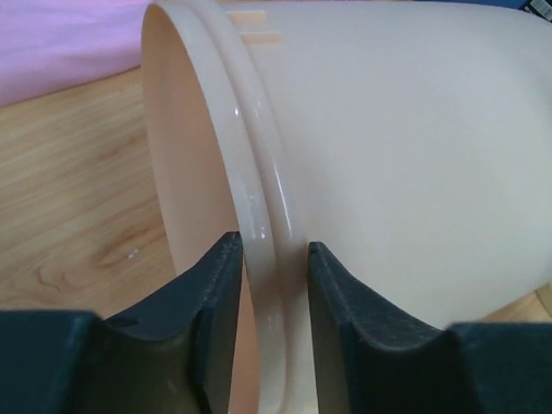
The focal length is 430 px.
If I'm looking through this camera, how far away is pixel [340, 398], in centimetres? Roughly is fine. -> Estimated at 7cm.
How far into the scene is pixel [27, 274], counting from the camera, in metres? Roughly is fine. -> I'd estimate 0.33m.
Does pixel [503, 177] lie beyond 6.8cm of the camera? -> yes
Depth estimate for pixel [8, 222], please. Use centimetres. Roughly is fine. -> Looks like 33cm.
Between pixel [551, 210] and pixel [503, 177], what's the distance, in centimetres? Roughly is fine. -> About 3cm.
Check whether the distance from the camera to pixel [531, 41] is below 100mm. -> no
